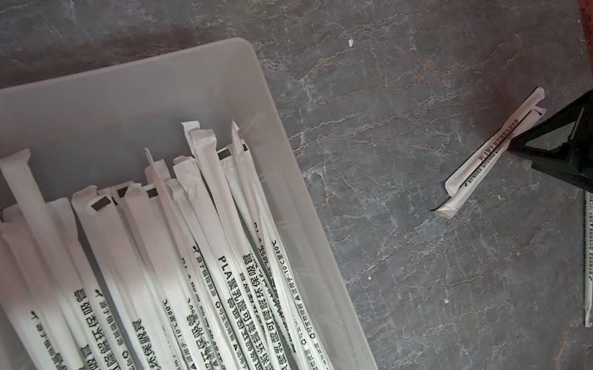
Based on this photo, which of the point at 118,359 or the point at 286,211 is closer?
the point at 118,359

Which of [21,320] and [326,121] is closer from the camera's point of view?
[21,320]

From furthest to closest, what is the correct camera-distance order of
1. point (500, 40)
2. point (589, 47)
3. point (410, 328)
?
point (589, 47)
point (500, 40)
point (410, 328)

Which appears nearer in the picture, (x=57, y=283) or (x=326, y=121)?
(x=57, y=283)

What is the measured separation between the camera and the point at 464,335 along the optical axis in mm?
316

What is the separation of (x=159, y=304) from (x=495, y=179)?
0.379m

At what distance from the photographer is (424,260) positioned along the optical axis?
1.012 feet

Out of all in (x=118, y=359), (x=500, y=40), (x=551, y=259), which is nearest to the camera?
(x=118, y=359)

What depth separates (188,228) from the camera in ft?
0.656

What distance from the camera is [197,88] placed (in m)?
0.220

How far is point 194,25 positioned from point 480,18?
0.358m

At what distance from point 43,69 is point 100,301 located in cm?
13.9

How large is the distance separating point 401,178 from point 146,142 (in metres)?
0.229

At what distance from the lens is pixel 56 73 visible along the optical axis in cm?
18.8

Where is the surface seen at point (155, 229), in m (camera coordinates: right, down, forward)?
(-0.090, 0.027, 0.187)

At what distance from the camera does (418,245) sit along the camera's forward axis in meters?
0.309

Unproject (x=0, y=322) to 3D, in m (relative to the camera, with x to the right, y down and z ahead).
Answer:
(-0.161, 0.070, 0.147)

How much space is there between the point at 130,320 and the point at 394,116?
0.926ft

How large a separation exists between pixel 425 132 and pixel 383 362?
8.48 inches

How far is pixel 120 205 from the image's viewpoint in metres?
0.183

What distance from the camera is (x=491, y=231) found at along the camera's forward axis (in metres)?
0.364

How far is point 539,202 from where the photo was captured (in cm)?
41.8

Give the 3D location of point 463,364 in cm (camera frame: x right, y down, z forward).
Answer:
(16.3, 16.7, 30.9)
